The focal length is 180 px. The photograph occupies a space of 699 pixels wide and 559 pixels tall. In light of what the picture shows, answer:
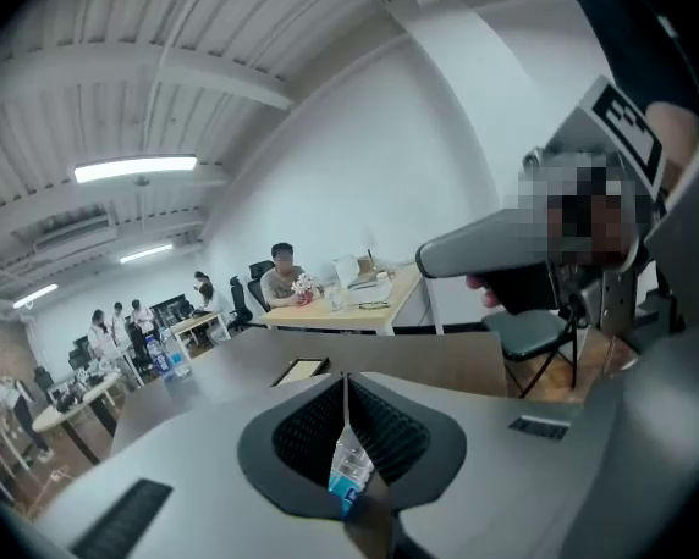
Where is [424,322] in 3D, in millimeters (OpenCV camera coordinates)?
(741, 428, 1722)

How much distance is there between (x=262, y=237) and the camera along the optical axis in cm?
266.4

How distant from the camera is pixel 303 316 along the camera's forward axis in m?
0.96

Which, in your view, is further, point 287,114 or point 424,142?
point 287,114

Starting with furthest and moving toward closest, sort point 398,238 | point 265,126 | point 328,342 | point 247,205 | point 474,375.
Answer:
point 247,205, point 265,126, point 398,238, point 328,342, point 474,375

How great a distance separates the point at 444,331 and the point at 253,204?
3060mm

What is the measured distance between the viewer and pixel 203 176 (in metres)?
2.21

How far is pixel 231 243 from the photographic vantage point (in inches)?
128.87

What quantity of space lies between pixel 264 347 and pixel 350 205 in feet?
4.95

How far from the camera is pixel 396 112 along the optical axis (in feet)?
4.03

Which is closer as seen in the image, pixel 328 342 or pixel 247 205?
pixel 328 342

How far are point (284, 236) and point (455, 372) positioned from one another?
2.47 metres

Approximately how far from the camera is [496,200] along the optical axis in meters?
1.10

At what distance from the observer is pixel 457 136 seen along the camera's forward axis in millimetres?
1080

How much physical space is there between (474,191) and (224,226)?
4130 millimetres

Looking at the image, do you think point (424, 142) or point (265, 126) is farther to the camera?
point (265, 126)

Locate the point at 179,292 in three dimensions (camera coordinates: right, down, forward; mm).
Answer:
(-4429, 339, 3758)

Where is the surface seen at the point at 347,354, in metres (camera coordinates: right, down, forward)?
(-0.005, 0.206, 0.483)

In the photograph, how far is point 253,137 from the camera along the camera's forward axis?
79.36 inches

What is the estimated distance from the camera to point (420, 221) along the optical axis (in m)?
1.46

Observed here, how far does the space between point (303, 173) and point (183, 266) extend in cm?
450.2

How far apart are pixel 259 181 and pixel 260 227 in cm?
69.6

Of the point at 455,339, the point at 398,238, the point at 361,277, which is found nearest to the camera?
the point at 455,339
